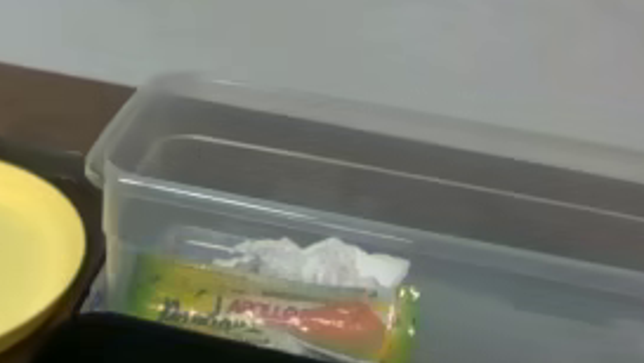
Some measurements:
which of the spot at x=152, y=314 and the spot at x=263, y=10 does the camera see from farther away The spot at x=263, y=10
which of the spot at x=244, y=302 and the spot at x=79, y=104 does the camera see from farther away The spot at x=79, y=104
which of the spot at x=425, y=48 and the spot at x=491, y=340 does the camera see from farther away The spot at x=425, y=48
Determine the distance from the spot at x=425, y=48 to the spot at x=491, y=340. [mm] About 302 mm
